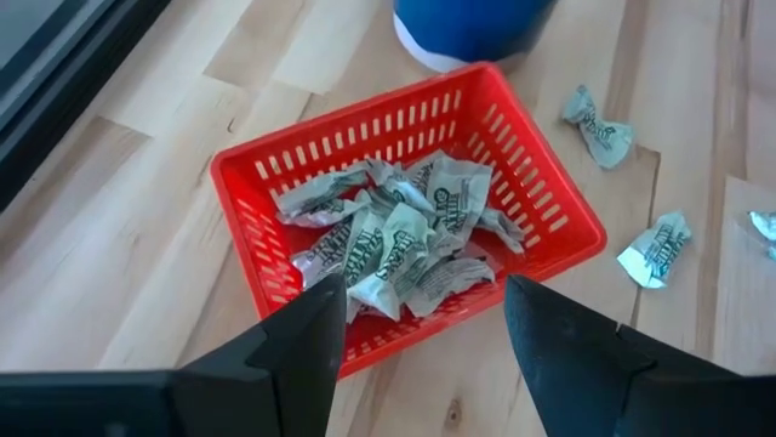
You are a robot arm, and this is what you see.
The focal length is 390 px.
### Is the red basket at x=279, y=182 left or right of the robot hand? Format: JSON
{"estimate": "left"}

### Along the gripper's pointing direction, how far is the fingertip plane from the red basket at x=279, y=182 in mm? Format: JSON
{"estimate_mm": 107}

